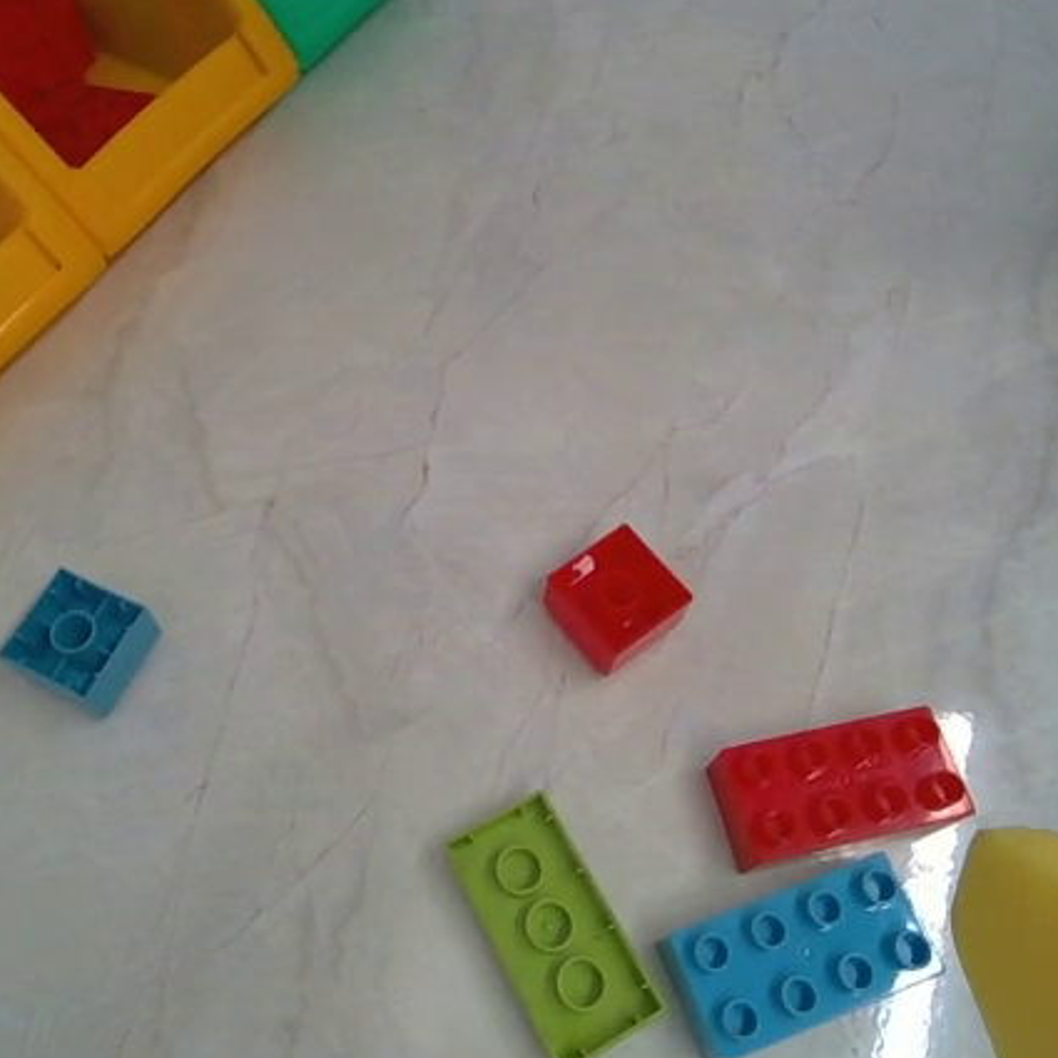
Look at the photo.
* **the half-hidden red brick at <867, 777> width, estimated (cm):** 3.1
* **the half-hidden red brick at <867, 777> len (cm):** 6.6
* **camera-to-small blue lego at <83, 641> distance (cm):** 28.7
